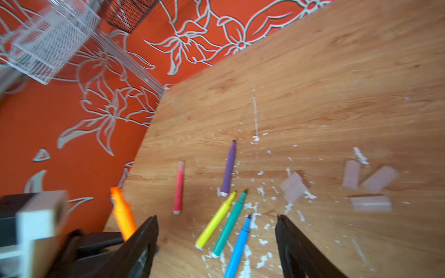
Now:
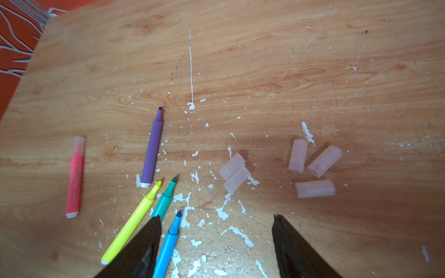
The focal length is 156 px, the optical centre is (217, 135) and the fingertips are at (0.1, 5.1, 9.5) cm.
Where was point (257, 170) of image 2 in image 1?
[313, 186]
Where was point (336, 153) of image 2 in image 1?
[390, 173]
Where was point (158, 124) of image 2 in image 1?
[233, 152]
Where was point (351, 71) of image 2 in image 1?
[403, 101]
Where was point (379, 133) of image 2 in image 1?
[442, 154]
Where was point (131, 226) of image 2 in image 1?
[214, 224]
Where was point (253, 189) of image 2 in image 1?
[310, 202]
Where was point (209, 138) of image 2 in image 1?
[271, 162]
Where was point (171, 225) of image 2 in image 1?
[243, 225]
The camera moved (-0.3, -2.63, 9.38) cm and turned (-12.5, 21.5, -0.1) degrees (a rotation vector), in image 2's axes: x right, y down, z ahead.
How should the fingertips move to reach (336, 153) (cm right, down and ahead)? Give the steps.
Same point in image 1: (390, 173)
Lens distortion: small
With the camera's turn undone = (390, 173) rotated by (12.5, -21.5, 0.1) degrees = (292, 133)
Disparity in x = 292 − 336 = -44 px
Pixels from centre = 292 − 217 = 75 px
Depth = (focal length × move right − pixels from centre × move ahead) / disparity = (156 × (-0.3) − 75 × 9.38) / (-44) = (-46.8 − 703.5) / (-44) = -750.3 / (-44) = 17.1 cm
Right of the camera ≈ 13.0 cm
Down from the camera ≈ 1.8 cm
From the fingertips = (right, down, depth) − fingertips = (13.0, 1.8, 17.1) − (0.1, 5.1, 9.5) = (12.9, -3.3, 7.6) cm
Between the fingers? no
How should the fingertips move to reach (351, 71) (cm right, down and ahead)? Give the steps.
Same point in image 1: (403, 101)
Lens distortion: small
With the camera's turn undone = (403, 101) rotated by (12.5, -21.5, 0.1) degrees = (308, 78)
Disparity in x = 308 − 351 = -43 px
Pixels from centre = 308 − 217 = 91 px
Depth = (focal length × move right − pixels from centre × move ahead) / disparity = (156 × (-0.3) − 91 × 9.38) / (-43) = (-46.8 − 853.58) / (-43) = -900.38 / (-43) = 20.9 cm
Right of the camera ≈ 18.0 cm
Down from the camera ≈ -8.0 cm
From the fingertips = (right, down, depth) − fingertips = (18.0, -8.0, 20.9) − (0.1, 5.1, 9.5) = (17.9, -13.1, 11.4) cm
Between the fingers? no
